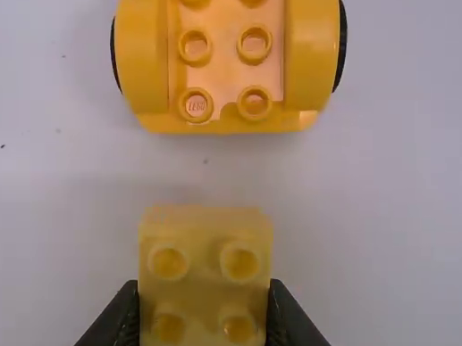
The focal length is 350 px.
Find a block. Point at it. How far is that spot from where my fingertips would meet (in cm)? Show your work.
Where the fingertips would meet: at (197, 300), depth ≈ 9.5 cm
Block: at (204, 269), depth ≈ 8.6 cm
Ahead = object depth - fingertip depth = 8.6 - 9.5 = -0.9 cm
Right of the fingertips ≈ 0.2 cm
Down from the fingertips ≈ -1.1 cm
Straight-line distance = √(ahead² + right² + down²) = √((-0.9)² + 0.2² + (-1.1)²) = 1.4 cm
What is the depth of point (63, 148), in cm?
12.7
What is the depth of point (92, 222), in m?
0.128
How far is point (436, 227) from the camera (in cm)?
11.3
